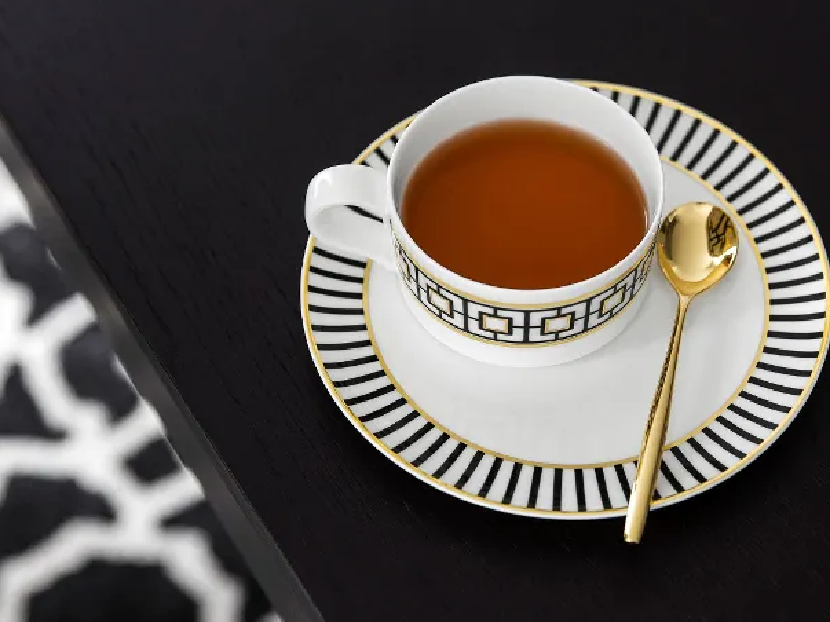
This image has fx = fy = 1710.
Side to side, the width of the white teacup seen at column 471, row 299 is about 0.108 metres.
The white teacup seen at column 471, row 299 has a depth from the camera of 0.512 metres.
